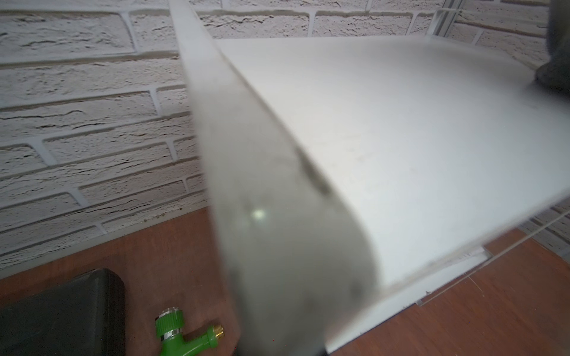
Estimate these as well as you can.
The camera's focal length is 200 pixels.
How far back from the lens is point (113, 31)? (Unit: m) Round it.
0.27 m.
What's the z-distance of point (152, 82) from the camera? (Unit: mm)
322 mm.
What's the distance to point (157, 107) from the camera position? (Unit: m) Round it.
0.35 m.
